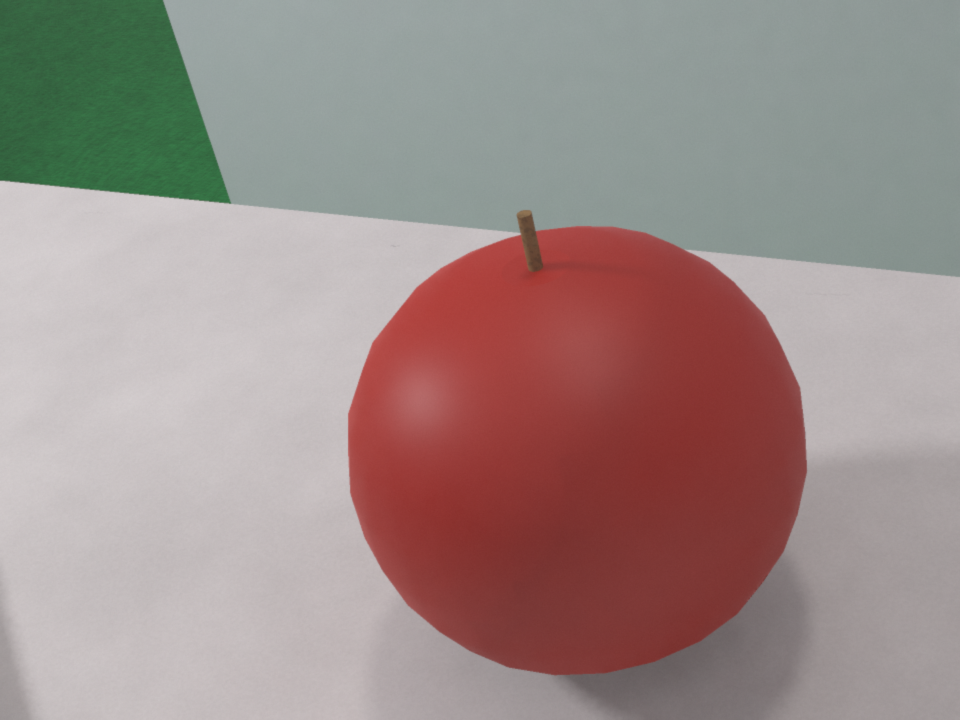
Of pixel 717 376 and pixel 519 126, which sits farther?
pixel 519 126

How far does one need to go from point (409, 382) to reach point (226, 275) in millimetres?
202

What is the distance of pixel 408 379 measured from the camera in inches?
9.49

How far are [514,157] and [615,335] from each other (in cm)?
61.6

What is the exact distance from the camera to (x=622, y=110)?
782 millimetres

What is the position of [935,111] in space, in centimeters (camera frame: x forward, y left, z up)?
(69.2, -21.0, 11.5)

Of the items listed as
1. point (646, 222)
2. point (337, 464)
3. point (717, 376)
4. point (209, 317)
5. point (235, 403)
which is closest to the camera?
point (717, 376)

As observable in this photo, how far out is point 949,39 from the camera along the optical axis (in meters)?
0.669

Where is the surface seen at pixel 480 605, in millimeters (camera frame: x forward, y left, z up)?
(238, 0, -39)

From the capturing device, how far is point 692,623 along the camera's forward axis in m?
0.242

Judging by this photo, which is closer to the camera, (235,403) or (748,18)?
(235,403)

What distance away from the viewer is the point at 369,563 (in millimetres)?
310

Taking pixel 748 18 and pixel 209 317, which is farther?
pixel 748 18

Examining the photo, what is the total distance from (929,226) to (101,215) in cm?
41.9

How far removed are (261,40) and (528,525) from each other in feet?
2.317

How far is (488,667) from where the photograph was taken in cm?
27.7

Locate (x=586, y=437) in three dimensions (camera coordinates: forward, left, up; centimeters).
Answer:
(22.6, -1.6, -1.2)

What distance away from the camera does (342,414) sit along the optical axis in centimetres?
35.8

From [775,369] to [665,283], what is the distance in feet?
0.076

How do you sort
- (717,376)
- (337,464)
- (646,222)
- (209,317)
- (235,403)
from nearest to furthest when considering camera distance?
(717,376) → (337,464) → (235,403) → (209,317) → (646,222)

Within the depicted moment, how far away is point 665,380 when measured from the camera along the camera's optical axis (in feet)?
0.755

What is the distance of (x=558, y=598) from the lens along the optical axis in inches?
9.16
